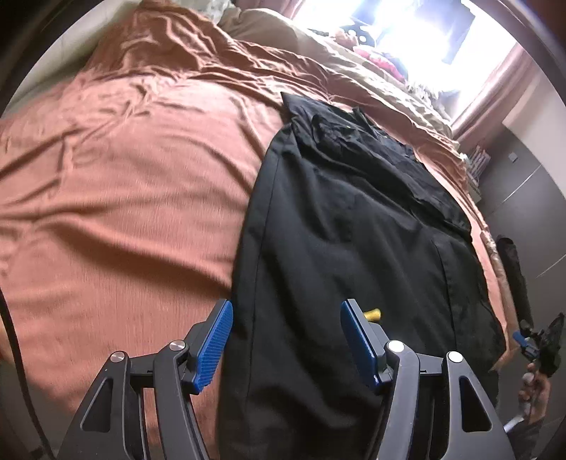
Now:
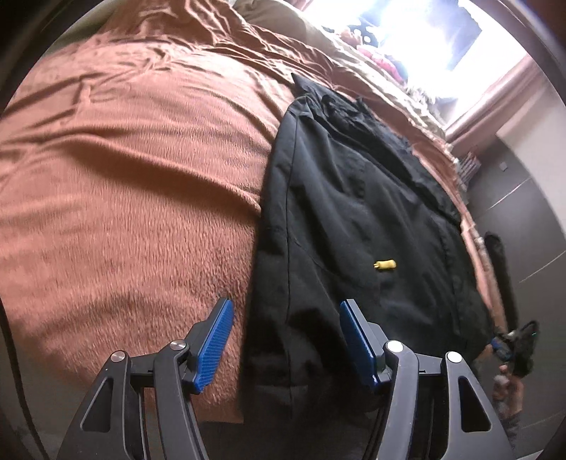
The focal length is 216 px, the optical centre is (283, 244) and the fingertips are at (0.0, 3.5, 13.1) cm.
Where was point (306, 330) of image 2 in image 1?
[269, 400]
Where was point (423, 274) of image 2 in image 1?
[414, 319]
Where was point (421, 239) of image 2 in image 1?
[418, 272]
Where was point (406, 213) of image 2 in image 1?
[402, 246]
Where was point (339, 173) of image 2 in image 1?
[322, 218]
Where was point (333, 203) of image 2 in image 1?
[312, 259]
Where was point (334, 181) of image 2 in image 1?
[317, 228]
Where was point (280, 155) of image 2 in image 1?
[253, 214]
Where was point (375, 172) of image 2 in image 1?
[366, 204]
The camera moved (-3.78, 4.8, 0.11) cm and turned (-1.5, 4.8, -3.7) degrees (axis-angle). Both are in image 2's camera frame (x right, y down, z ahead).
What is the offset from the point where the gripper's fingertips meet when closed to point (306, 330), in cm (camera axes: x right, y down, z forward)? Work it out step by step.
Same point in image 1: (269, 400)
Lens distortion: too large to triangulate
Depth by eye ≈ 11.9 cm
Right of the camera ≈ 1.3 cm
Down from the camera ≈ 5.0 cm
From the fingertips = (right, down, depth) - fingertips = (1.3, 5.0, 11.9) - (0.0, 3.5, 13.1) = (1.3, 1.5, -1.2) cm
Between the fingers? maybe
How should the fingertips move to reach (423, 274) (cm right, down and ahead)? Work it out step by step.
Same point in image 1: (414, 319)
Lens distortion: too large to triangulate
Depth by eye ≈ 20.2 cm
Right of the camera ≈ 15.6 cm
Down from the camera ≈ 3.3 cm
From the fingertips = (right, down, depth) - fingertips = (15.6, 3.3, 20.2) - (0.0, 3.5, 13.1) = (15.6, -0.2, 7.1) cm
Between the fingers? no
